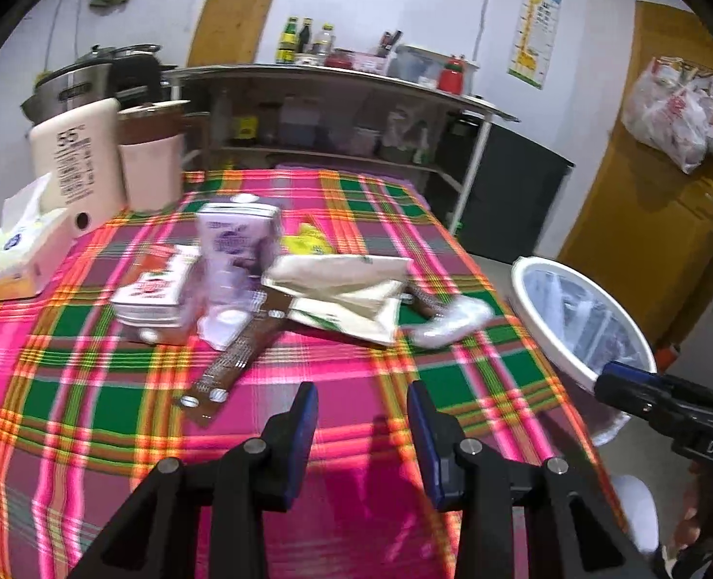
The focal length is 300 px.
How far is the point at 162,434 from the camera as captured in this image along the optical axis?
119 millimetres

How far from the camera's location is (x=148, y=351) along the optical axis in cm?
15.7

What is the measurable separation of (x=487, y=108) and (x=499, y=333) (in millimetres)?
874

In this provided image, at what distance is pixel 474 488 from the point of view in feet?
0.185

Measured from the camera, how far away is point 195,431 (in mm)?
126

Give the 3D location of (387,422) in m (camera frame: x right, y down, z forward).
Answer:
(0.017, 0.074, 0.154)

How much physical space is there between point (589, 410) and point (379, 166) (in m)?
1.169

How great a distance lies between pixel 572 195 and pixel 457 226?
0.819 meters

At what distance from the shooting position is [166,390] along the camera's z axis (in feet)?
0.458

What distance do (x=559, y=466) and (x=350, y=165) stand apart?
1.240m

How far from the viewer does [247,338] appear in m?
0.163

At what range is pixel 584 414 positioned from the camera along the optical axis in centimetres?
21.0

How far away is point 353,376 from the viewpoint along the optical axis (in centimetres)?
17.6

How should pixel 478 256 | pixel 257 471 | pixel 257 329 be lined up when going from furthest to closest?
1. pixel 478 256
2. pixel 257 329
3. pixel 257 471

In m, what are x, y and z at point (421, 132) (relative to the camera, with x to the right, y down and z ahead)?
(0.260, -0.648, 1.082)

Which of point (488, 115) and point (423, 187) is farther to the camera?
point (423, 187)

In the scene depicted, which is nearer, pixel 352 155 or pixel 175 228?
pixel 175 228

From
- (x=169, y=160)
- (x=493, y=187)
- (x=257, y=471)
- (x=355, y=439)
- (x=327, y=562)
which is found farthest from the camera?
(x=493, y=187)

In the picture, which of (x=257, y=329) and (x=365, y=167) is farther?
(x=365, y=167)

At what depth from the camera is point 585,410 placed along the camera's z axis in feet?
0.681

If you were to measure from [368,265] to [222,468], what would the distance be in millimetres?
145

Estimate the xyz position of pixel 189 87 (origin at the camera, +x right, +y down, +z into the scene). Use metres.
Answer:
(-0.561, -0.694, 0.717)

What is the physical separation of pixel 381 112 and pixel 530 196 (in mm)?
817
